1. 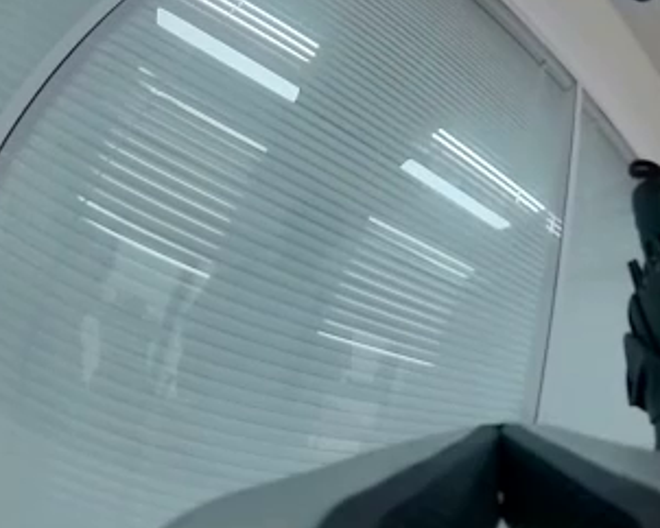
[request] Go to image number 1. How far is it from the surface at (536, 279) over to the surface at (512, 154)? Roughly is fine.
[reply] 44 centimeters.
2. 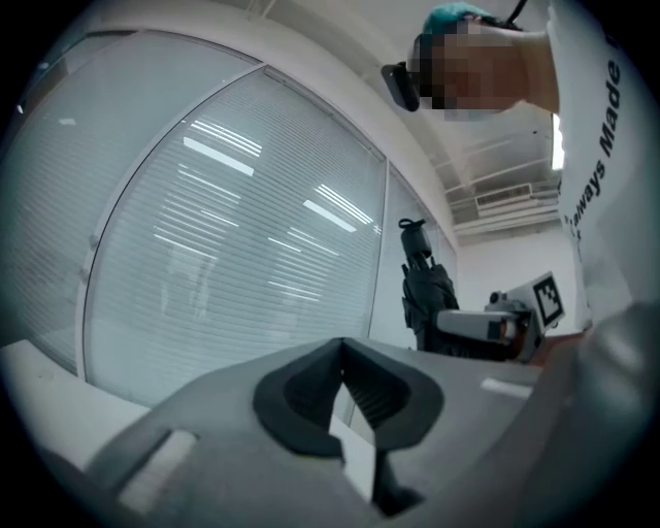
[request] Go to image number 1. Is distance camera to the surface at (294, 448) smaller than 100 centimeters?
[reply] Yes.
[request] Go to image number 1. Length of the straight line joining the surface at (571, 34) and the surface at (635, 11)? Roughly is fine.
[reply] 106 centimeters.
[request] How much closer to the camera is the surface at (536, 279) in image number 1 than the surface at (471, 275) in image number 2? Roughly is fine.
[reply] 159 centimeters.
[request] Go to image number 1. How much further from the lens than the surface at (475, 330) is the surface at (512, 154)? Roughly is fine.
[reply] 13 centimeters.
